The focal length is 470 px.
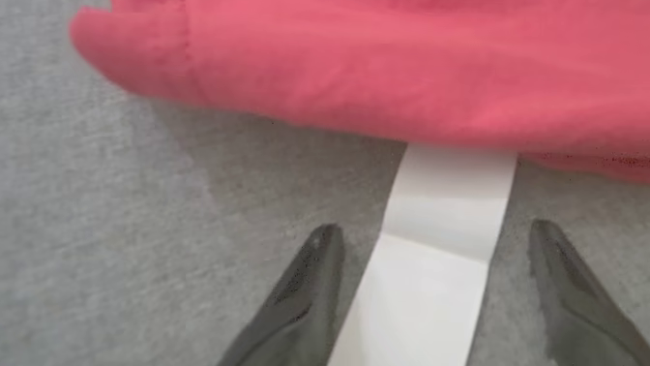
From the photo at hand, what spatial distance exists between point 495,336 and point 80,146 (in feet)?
0.35

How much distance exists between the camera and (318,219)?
0.377ft

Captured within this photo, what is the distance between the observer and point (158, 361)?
0.313 ft

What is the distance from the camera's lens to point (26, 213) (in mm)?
116

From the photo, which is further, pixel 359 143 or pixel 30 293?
pixel 359 143

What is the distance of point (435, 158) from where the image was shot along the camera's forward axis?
0.373 ft

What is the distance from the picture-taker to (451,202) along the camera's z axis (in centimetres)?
10.9

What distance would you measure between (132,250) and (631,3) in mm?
164

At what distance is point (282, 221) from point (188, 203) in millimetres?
21

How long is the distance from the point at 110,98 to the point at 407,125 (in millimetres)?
78

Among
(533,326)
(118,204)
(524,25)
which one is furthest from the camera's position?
(524,25)

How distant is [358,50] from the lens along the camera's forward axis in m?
0.10

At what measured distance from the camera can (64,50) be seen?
0.15 metres

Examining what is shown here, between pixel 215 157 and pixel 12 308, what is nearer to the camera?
pixel 12 308

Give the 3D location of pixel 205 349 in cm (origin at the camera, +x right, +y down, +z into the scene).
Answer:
(-2.2, 3.2, 9.6)

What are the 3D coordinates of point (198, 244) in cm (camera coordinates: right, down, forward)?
(-2.6, 1.3, 11.0)

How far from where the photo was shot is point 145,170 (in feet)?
0.40

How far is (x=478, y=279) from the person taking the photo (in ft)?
0.33

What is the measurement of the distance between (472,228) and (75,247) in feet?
0.28

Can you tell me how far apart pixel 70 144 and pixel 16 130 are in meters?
0.01

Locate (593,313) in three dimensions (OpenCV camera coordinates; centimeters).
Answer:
(4.5, 2.2, 7.1)

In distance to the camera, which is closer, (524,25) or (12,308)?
(12,308)

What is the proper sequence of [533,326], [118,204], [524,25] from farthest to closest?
[524,25], [118,204], [533,326]
